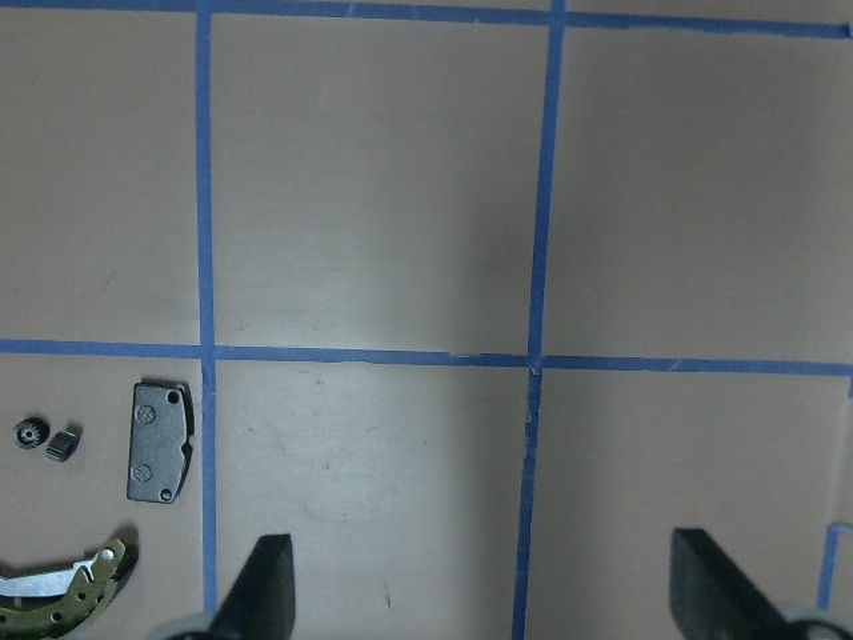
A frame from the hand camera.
**The small black toothed bearing gear located at <31, 432> sits on which side of the fingers, left or right?**
Left

**The small black toothed bearing gear located at <31, 432>: how far in front of the fingers, along the direction the hand points?**
Roughly 0.279 metres

